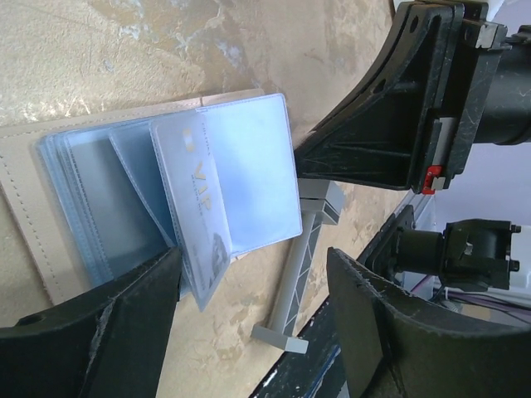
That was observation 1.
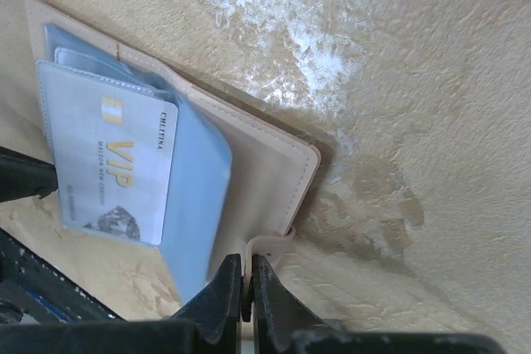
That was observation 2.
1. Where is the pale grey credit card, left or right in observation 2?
Left.
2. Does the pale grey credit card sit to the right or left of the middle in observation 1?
Left.
